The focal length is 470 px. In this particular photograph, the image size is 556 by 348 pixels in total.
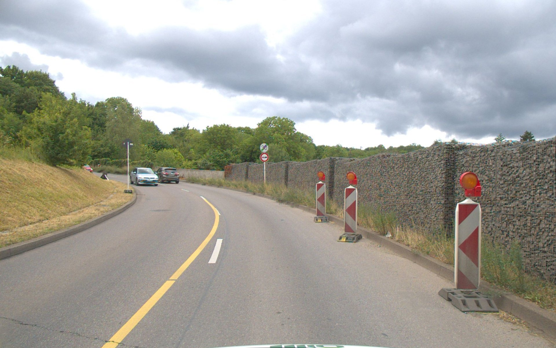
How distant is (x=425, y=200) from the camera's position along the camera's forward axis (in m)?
10.7

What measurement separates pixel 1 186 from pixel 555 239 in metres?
14.5

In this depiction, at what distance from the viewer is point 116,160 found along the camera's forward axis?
69.2 meters

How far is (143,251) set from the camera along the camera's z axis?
30.4 ft

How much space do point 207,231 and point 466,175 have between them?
6.67 m

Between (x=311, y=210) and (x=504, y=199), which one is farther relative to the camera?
(x=311, y=210)

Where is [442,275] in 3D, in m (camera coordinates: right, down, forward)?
(2.44, 1.52, 7.15)

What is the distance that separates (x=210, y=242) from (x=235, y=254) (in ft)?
5.39

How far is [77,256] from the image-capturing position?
8.59 metres

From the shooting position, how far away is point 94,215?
14.9 metres

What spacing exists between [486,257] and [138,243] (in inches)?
281

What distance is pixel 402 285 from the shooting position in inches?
257

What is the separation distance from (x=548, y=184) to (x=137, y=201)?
2155cm

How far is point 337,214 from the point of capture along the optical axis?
1588cm

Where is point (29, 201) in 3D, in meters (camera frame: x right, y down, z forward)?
(-7.77, 0.90, 14.39)

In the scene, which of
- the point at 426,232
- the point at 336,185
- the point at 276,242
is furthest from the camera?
the point at 336,185

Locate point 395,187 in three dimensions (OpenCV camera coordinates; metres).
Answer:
(3.06, 0.41, 12.61)

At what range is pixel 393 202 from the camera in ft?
41.7

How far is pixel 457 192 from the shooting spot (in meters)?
9.71

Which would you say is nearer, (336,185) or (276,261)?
(276,261)

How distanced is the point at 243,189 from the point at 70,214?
19.0 metres

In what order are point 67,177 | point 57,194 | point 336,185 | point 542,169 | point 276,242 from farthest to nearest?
1. point 67,177
2. point 336,185
3. point 57,194
4. point 276,242
5. point 542,169

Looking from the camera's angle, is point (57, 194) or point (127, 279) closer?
point (127, 279)
